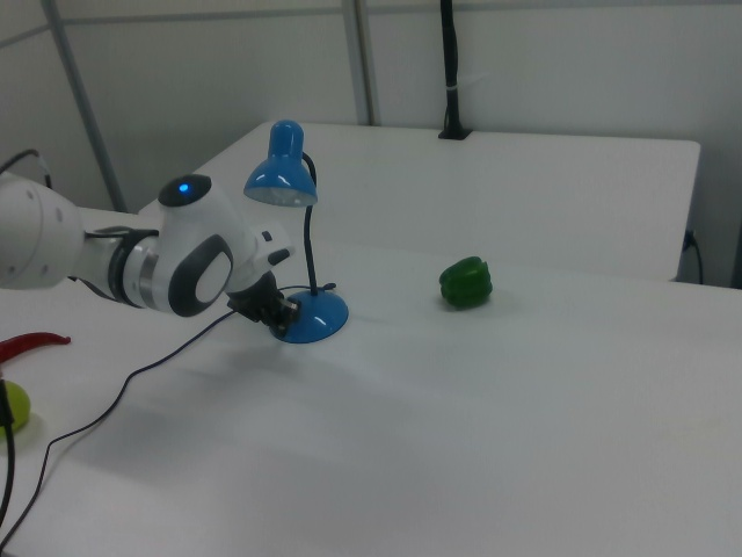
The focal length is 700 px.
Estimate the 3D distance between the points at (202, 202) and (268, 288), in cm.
20.5
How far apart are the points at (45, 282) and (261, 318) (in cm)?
45.1
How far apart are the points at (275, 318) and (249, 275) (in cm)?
13.8
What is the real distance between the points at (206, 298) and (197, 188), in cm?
13.9
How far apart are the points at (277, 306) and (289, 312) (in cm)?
2.0
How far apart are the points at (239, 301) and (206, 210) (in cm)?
19.1
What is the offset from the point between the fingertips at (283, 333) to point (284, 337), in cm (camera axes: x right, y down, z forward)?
0.3, 0.5, -1.1
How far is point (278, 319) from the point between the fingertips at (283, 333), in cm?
5.3
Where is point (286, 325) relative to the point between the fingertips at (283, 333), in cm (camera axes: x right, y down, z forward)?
1.3, -1.7, -5.9
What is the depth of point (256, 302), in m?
1.037
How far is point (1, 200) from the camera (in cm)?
62.2
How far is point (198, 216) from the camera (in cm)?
87.7
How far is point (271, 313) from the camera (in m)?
1.092
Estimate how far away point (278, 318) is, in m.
1.125
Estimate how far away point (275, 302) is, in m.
1.062
